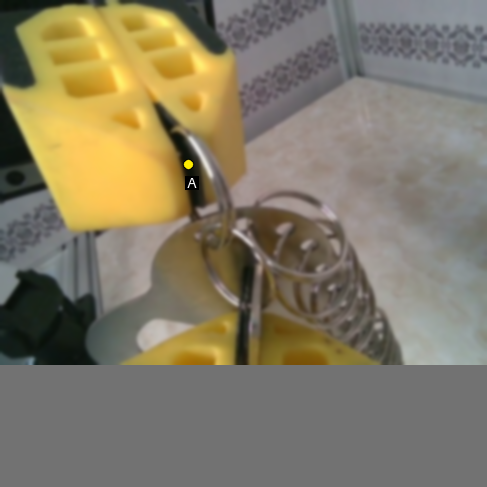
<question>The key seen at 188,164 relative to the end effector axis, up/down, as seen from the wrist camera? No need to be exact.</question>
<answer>5 cm up</answer>
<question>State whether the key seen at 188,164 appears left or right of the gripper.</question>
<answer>left</answer>
